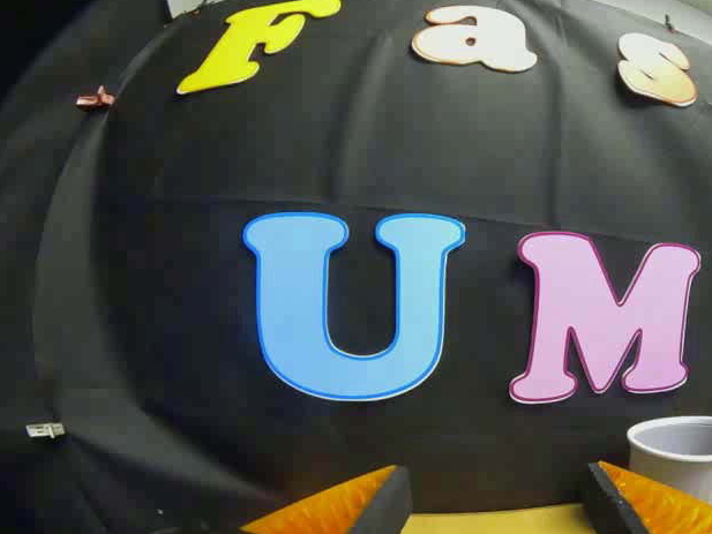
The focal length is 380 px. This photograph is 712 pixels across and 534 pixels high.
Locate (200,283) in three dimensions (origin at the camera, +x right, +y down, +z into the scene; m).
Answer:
(-0.275, 0.023, 0.602)

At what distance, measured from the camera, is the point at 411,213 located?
56.7 cm

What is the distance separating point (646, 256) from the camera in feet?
1.645

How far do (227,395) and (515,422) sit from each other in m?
0.504

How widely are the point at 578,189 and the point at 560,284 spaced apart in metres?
0.198

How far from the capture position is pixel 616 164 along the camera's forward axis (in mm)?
534

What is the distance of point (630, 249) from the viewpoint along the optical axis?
20.13 inches

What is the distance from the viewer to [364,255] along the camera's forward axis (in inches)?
22.55

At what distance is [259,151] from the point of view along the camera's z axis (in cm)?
60.6

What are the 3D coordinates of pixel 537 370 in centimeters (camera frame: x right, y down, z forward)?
(28.8, 19.4, 52.5)

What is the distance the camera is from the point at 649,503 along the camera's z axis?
68 mm

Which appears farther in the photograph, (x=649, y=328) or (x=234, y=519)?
(x=234, y=519)

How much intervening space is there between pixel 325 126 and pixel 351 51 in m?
0.207

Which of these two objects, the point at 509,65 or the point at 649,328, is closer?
the point at 649,328

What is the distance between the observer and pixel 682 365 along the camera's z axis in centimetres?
46.0

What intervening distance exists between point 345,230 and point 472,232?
0.199m

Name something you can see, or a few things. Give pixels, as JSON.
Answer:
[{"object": "bin", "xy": [692, 454]}]
